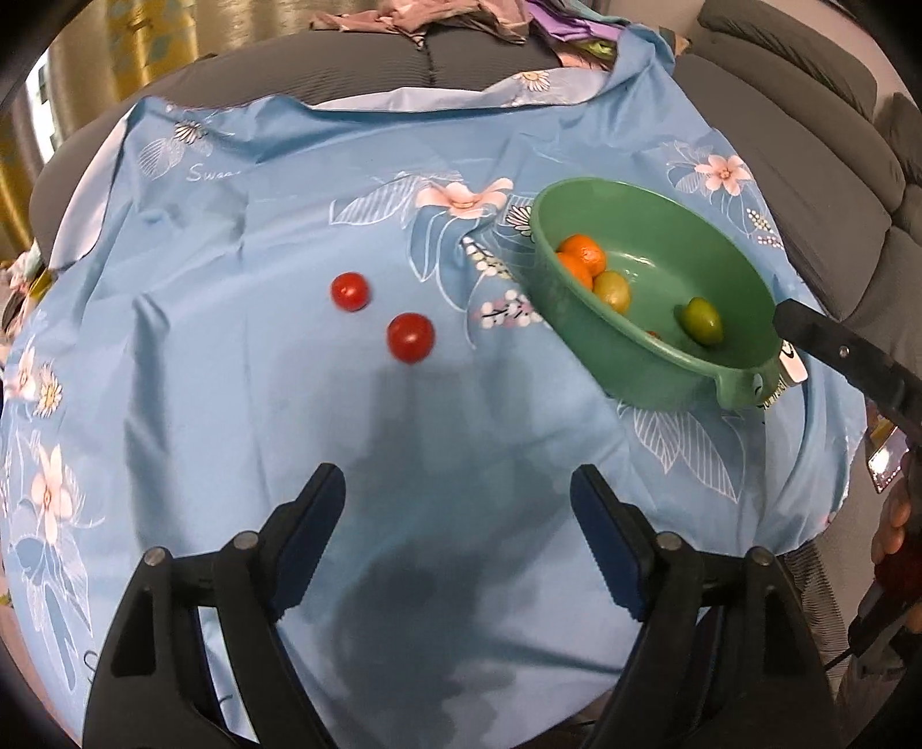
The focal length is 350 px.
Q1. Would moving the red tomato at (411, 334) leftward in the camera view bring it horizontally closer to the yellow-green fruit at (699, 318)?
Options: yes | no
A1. no

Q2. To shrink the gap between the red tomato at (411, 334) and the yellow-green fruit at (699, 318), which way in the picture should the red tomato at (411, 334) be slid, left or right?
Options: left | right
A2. right

